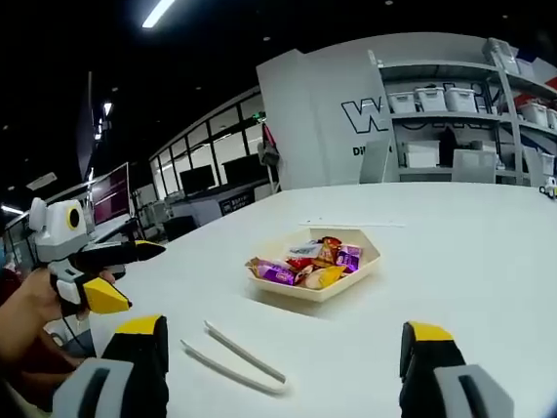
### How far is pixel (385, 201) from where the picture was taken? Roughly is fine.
634 millimetres.

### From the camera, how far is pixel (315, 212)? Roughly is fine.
678 millimetres.

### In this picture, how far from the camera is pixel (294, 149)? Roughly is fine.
2800 millimetres.

